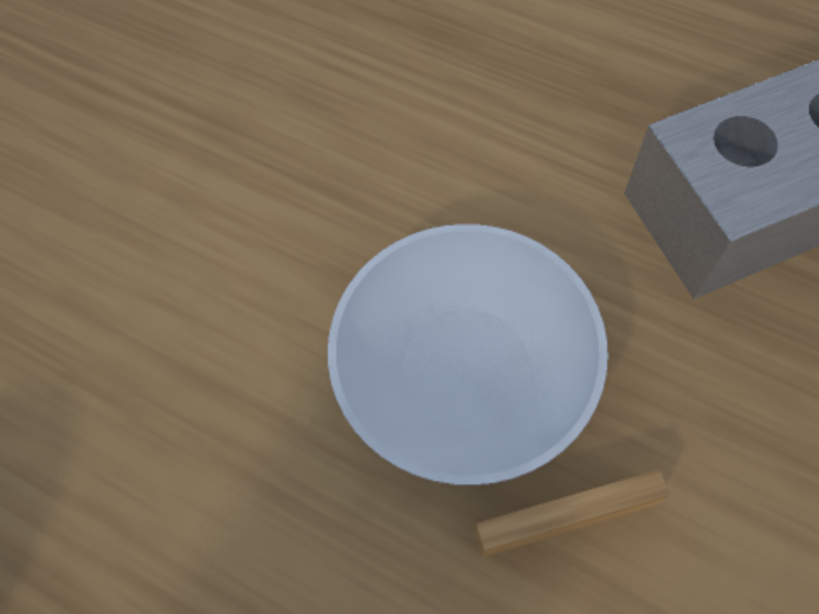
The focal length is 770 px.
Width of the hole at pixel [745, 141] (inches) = 0.9
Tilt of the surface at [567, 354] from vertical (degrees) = 49
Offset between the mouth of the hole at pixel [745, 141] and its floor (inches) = 0.7
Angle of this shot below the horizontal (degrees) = 65
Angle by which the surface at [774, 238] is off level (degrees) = 90
